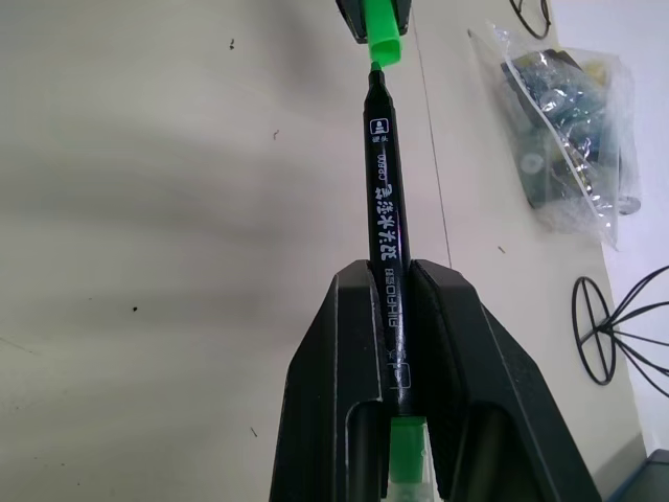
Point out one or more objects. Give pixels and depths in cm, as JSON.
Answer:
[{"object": "marker", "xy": [386, 219], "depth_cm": 9.5}, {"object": "cap", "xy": [384, 31], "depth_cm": 12.8}]

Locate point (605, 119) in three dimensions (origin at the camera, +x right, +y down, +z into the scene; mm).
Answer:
(301, -143, 449)

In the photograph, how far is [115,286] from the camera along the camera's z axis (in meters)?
0.156

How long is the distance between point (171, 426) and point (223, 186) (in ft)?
0.343

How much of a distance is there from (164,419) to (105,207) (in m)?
0.084

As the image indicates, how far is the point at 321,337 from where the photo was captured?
0.068m

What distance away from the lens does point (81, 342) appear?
0.144m

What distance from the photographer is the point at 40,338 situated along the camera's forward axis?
137 mm

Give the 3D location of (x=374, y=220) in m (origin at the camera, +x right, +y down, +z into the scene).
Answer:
(0.010, -0.007, 0.096)

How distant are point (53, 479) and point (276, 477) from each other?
0.399ft

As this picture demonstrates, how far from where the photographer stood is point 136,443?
0.148m

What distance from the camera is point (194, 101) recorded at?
19.5 cm

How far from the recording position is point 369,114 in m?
0.110

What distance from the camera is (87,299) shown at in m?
0.148

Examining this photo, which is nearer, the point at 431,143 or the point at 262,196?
the point at 262,196

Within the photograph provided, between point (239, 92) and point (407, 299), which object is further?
point (239, 92)
